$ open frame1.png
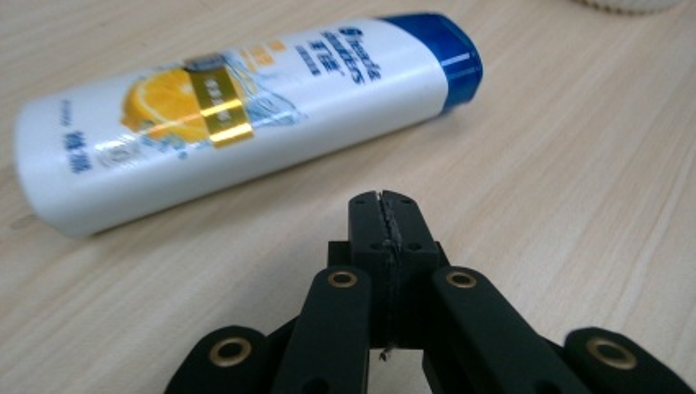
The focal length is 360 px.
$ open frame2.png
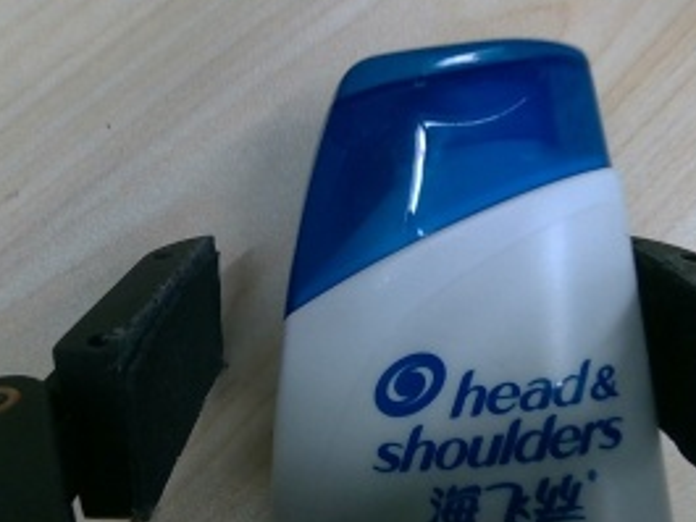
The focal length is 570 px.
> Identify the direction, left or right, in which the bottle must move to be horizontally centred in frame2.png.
left
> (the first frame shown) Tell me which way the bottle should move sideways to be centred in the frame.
right
